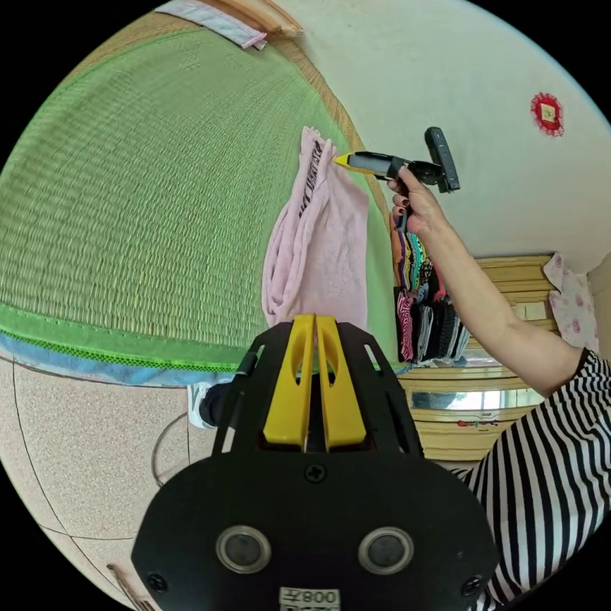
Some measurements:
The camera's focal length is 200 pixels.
- How far are pixel (142, 278) and pixel (314, 220) from each other (meters)?
- They're about 0.225 m apart.
- Of the two, pixel (142, 278) and pixel (180, 222), which one is farther back?
- Pixel (180, 222), by depth.
- Between pixel (161, 319) and pixel (419, 341), which is nearer the lens?
- That's pixel (161, 319).
